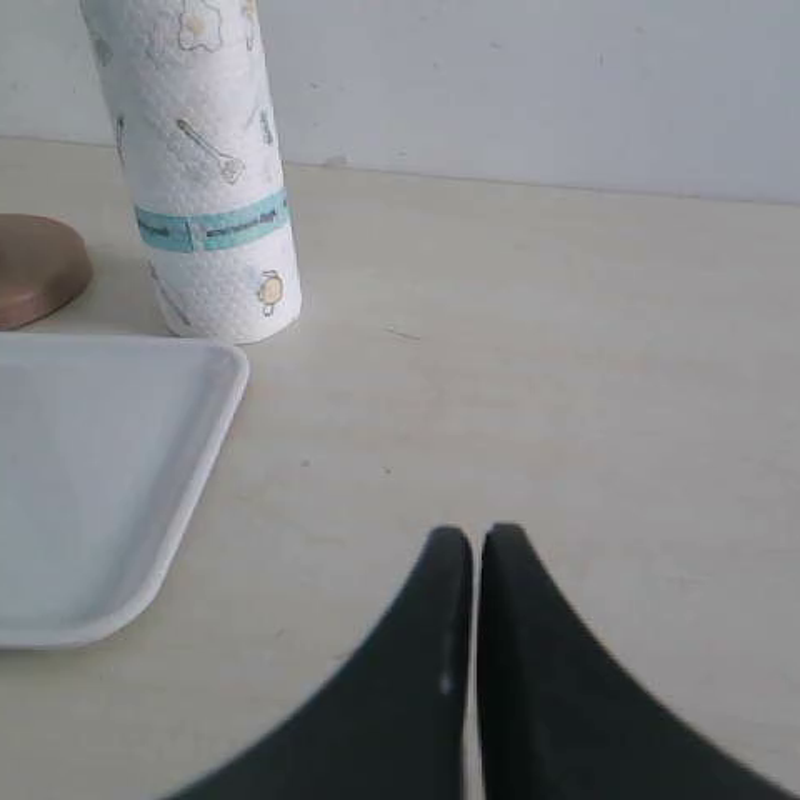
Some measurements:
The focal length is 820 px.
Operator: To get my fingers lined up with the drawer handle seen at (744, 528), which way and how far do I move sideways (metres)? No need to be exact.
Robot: no drawer handle in view
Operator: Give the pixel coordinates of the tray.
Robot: (70, 484)
